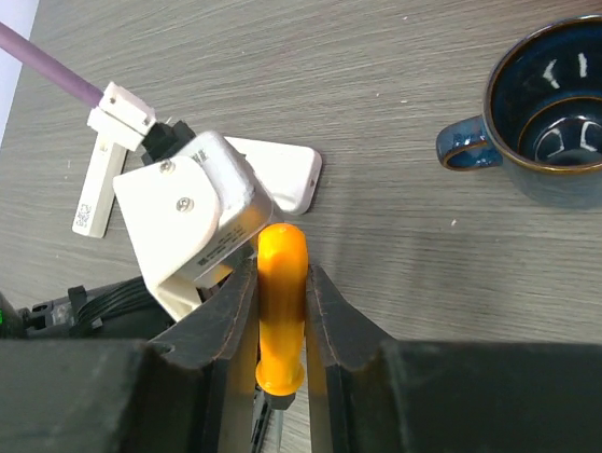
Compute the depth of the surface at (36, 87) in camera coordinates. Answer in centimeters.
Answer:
63.2
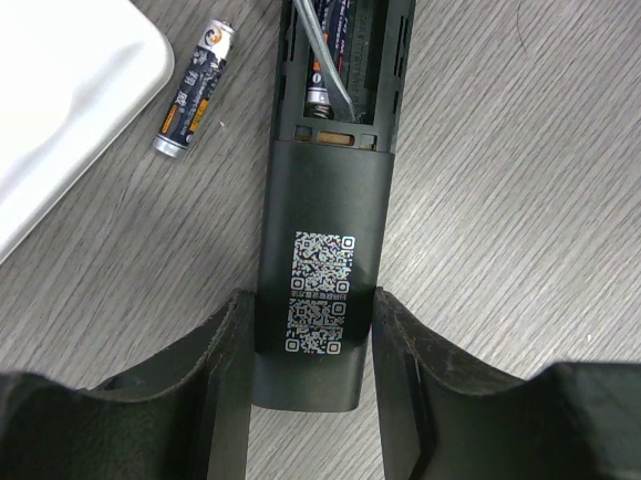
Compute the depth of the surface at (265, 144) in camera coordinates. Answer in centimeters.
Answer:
14.3
